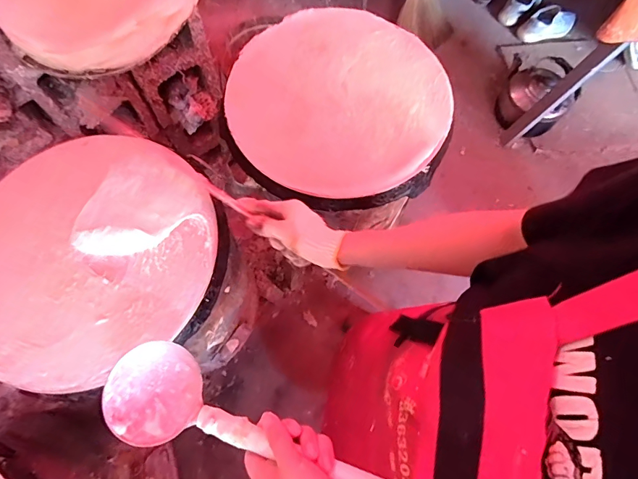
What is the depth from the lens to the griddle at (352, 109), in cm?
68.6
